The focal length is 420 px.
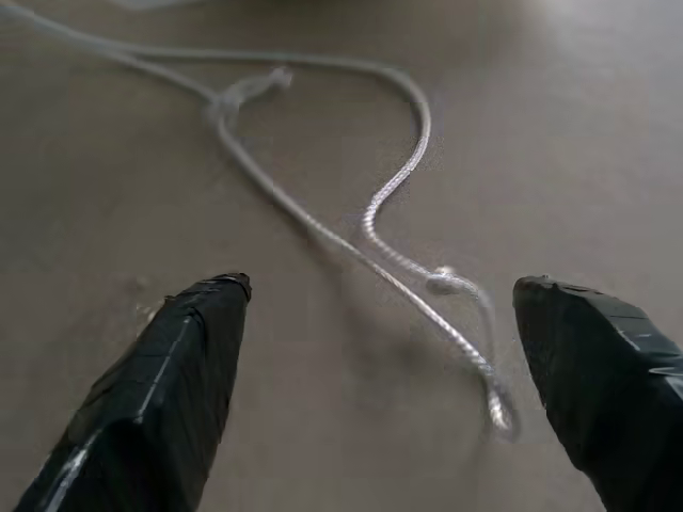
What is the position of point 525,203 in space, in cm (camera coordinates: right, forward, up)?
(8.1, 17.9, 2.2)

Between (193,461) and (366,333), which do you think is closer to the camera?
(193,461)

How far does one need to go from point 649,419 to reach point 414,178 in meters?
0.139

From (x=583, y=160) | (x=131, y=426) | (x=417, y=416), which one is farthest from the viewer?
(x=583, y=160)

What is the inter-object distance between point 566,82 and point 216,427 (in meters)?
0.230

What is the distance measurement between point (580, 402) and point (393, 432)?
71 mm

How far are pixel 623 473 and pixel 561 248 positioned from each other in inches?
4.69

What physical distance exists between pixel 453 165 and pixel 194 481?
6.37 inches

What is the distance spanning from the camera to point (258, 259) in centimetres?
16.9

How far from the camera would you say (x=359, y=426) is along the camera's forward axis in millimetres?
134

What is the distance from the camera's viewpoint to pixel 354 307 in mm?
155

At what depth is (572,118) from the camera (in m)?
0.203

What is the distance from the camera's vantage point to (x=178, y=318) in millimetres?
71

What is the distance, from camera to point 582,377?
0.243ft

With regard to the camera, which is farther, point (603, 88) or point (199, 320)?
point (603, 88)

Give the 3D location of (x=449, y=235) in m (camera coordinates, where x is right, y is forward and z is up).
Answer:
(0.047, 0.171, 0.008)

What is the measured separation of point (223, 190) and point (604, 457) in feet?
0.537

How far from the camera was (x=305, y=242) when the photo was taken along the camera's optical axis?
6.77 inches

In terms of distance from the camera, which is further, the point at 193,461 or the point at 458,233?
the point at 458,233

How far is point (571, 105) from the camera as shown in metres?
0.208

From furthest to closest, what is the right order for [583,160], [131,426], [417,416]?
1. [583,160]
2. [417,416]
3. [131,426]

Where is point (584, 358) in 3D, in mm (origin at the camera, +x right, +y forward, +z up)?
(44, 74, -18)

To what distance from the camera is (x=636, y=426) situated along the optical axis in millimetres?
63
